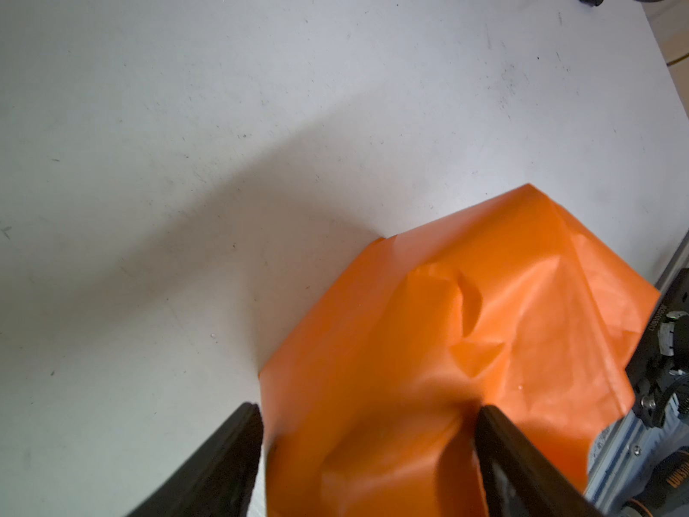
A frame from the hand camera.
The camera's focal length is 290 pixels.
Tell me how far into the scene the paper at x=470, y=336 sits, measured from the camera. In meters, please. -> 0.087 meters, roughly.
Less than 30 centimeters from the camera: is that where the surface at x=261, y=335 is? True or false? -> true
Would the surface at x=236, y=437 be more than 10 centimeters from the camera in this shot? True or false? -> false
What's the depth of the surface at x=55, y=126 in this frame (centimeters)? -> Depth: 17.3 centimeters.
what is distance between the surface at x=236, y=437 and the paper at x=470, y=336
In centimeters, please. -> They're about 7.3 centimeters apart.
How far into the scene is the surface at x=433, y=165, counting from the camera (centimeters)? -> Approximately 24.1 centimeters.
